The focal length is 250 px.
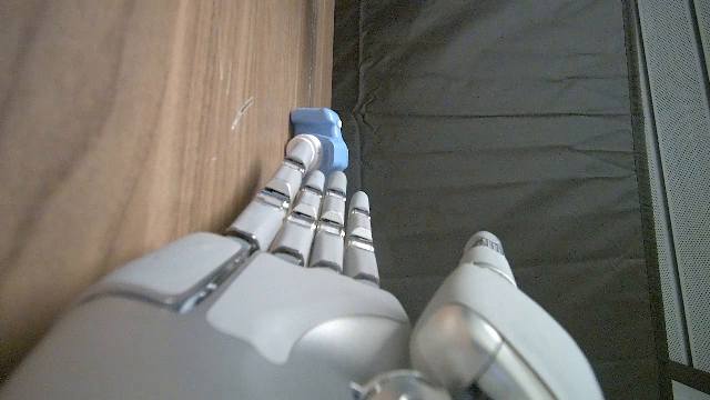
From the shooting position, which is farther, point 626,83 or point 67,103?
point 626,83

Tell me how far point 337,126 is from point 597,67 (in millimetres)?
956

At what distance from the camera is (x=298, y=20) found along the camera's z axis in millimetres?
312

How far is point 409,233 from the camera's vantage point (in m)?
0.727

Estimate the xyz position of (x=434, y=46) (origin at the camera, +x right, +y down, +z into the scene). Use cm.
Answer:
(24.0, -48.1, 79.0)

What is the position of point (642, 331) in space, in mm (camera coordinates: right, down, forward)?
(784, 314, 682)

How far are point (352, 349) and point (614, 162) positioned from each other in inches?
40.37

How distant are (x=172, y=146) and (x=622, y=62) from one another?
3.859 feet

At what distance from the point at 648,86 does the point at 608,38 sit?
180 millimetres

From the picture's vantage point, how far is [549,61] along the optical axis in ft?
2.531

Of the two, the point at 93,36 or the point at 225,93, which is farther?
the point at 225,93

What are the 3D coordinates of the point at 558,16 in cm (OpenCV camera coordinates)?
(63.6, -56.8, 78.7)

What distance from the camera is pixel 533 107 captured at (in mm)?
757

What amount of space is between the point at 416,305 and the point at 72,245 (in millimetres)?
730

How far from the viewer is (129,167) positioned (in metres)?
0.081

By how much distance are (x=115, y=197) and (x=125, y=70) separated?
0.123ft

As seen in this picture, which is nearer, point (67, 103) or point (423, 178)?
point (67, 103)

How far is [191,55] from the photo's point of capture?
0.360 feet

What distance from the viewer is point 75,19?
6.5 cm

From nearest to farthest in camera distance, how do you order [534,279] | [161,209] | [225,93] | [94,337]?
[94,337], [161,209], [225,93], [534,279]

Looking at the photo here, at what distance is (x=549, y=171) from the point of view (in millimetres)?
734

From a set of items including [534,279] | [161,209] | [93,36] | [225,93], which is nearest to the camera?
[93,36]

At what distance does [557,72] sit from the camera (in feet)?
2.515
